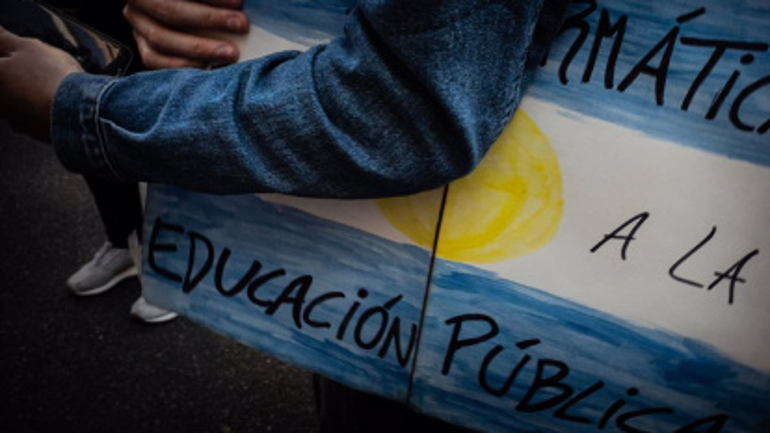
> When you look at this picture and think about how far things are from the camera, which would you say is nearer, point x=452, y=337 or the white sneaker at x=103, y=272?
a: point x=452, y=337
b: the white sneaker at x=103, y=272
a
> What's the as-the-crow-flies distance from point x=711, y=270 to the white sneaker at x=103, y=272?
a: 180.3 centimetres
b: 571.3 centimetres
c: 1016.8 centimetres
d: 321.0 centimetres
a
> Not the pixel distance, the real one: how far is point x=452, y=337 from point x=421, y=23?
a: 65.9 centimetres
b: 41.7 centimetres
b
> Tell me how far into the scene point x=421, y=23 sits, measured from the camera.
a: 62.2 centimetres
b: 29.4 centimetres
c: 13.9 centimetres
a
